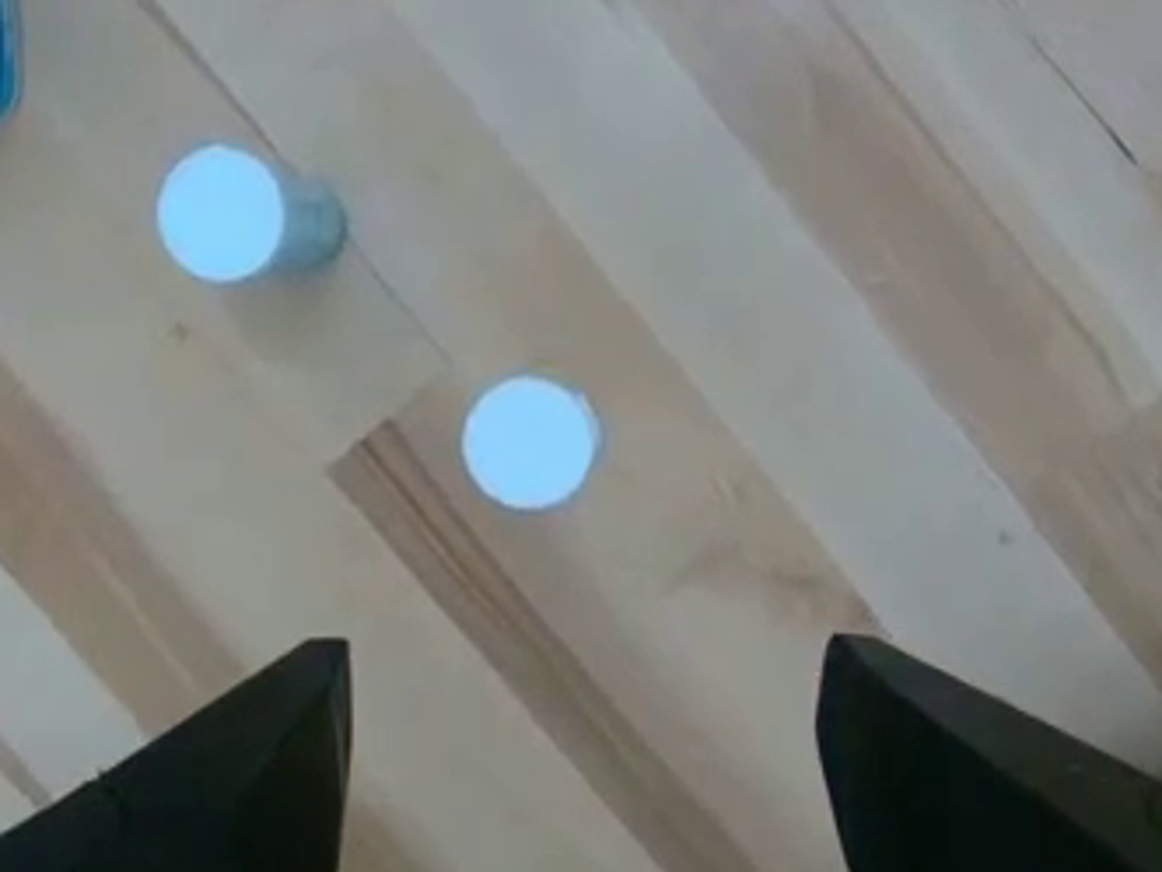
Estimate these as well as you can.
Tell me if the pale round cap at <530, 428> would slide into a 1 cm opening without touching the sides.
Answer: no
